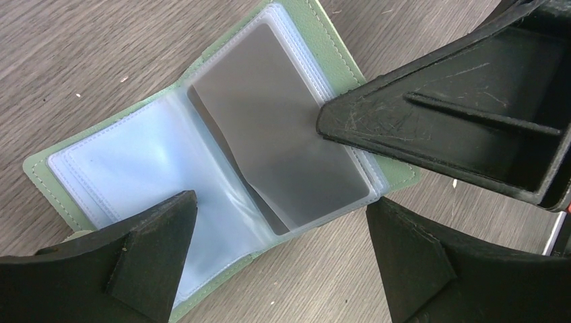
[request] Need the farther of the surface at (85, 284) and the surface at (446, 91) from the camera.
[reply] the surface at (446, 91)
[request] Let me know whether the surface at (337, 152) is farther from the camera than 50 millimetres.
[reply] yes
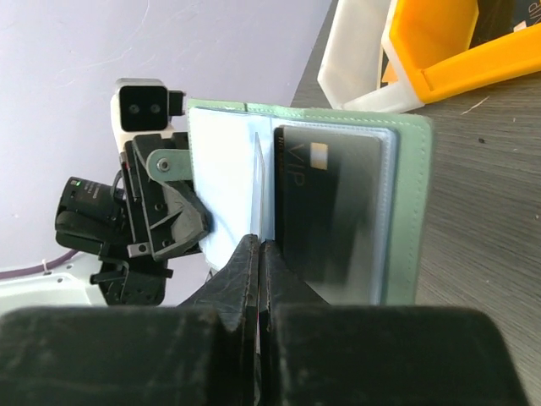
[request] Need the farther of the surface at (117, 23) and the surface at (483, 16) from the camera.
[reply] the surface at (117, 23)
[request] Let me know whether the surface at (50, 92) is farther from the camera than 1000 millimetres.
[reply] no
